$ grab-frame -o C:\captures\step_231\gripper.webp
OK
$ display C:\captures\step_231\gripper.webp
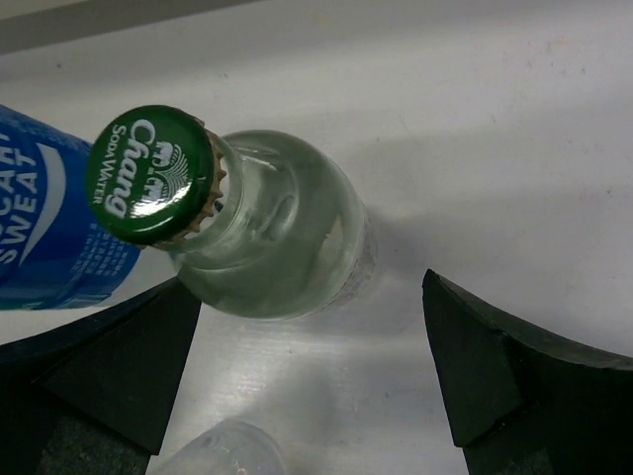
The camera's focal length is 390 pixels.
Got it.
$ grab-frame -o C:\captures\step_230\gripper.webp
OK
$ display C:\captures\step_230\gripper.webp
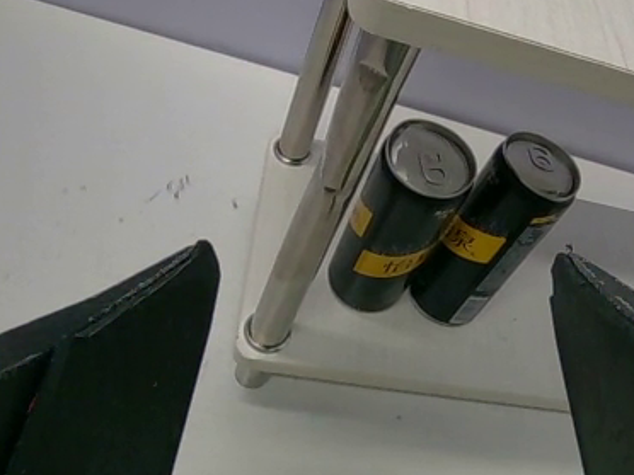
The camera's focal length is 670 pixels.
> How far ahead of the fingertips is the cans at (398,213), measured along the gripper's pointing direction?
About 14.7 centimeters.
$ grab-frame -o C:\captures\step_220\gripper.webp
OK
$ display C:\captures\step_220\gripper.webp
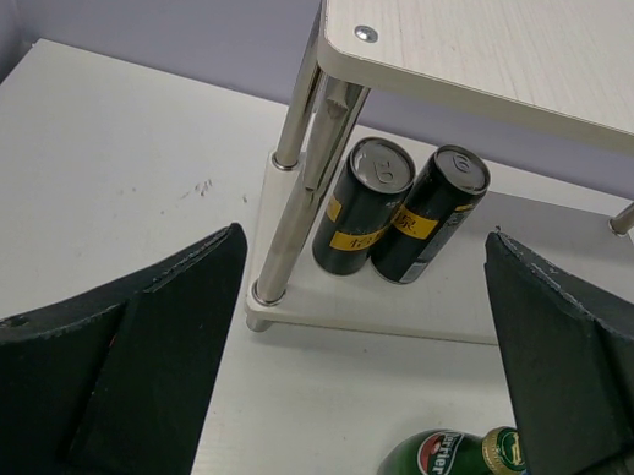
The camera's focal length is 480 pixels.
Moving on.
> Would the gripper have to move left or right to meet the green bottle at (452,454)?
My answer: right.
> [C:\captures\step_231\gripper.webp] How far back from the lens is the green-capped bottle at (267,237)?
Maybe 9.5 centimeters.
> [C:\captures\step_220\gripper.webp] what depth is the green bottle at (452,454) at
About 34.1 centimeters from the camera.
